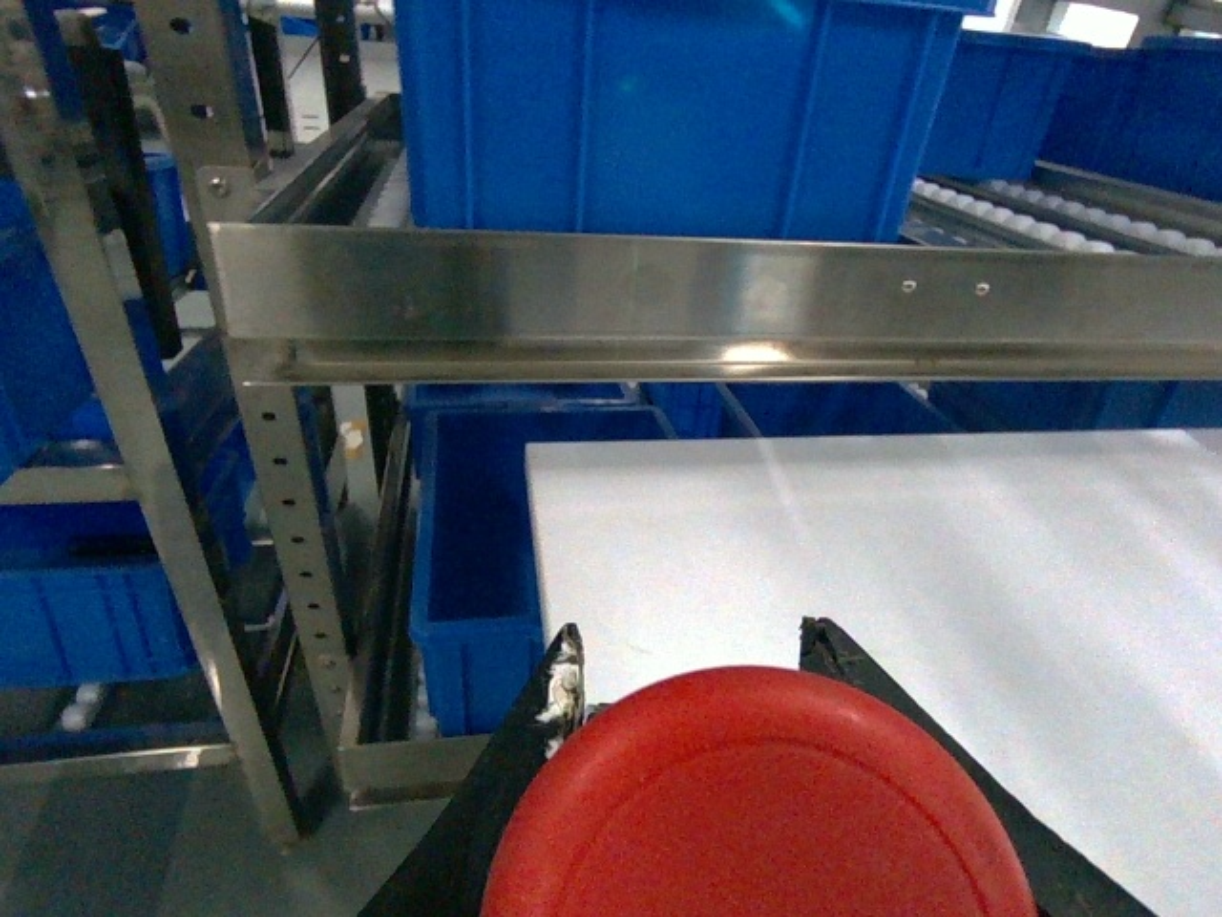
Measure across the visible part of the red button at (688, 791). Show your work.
True size ≈ 3.8 cm
Opposite edges: (524, 791), (980, 791)
Apparent size = 980 − 524 = 456 px
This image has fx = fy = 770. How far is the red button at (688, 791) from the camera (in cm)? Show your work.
Distance from the camera = focal length × true size / apparent size = 770 × 3.8 / 456 = 6.4 cm
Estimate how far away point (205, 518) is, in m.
0.707
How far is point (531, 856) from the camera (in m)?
0.063
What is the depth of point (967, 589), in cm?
52.0
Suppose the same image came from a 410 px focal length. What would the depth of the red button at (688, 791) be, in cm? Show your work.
Distance from the camera = focal length × true size / apparent size = 410 × 3.8 / 456 = 3.4 cm
